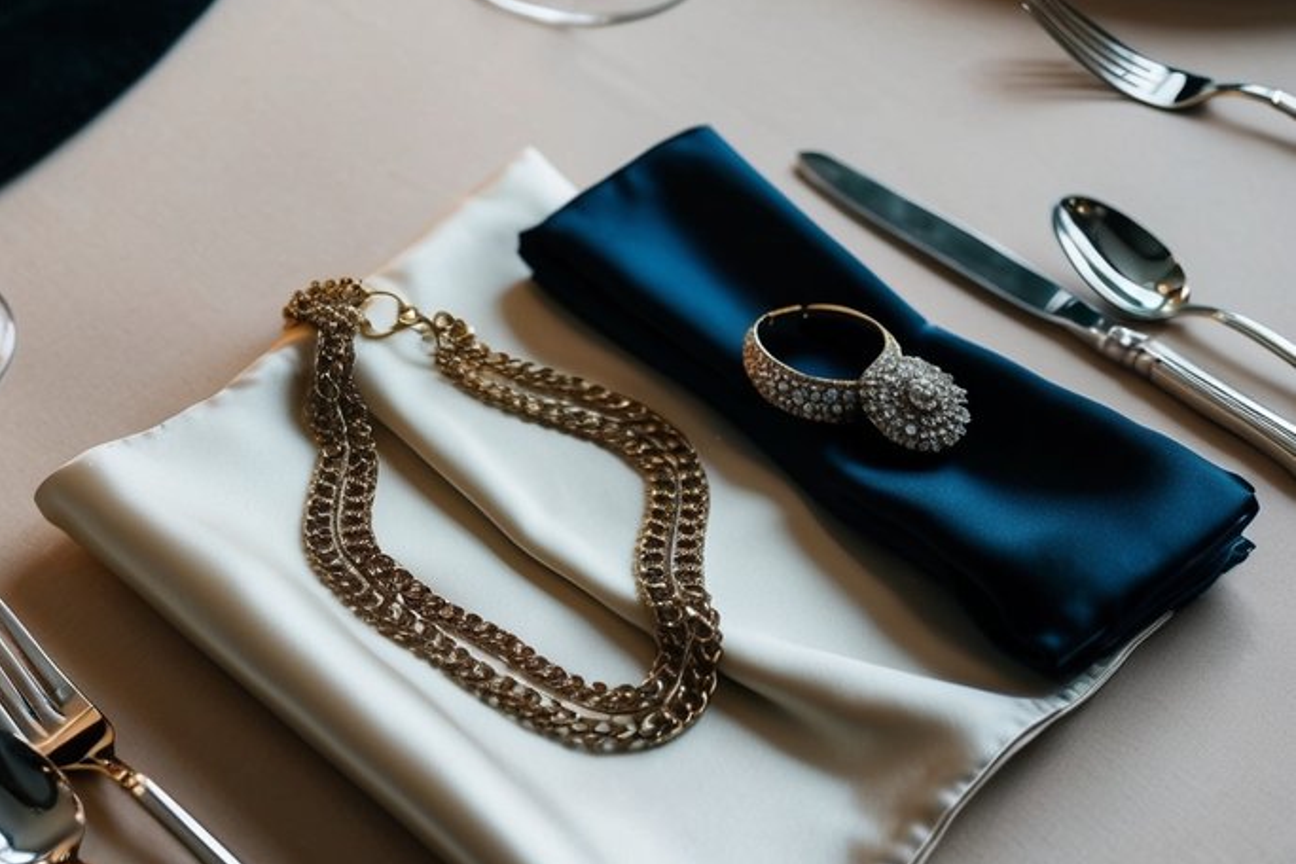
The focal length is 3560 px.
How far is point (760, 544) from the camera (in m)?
0.78
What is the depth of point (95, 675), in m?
0.77
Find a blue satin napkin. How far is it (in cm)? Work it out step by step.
Pixel: (971, 508)
Edges: (576, 198), (1185, 599)
Span in the image = √((1185 - 576)² + (599 - 198)²) = 729 px
True span ≈ 16.1 cm
Depth = focal length × true span / span in the image = 3560 × 16.1 / 729 = 78.6 cm
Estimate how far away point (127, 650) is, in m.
0.77
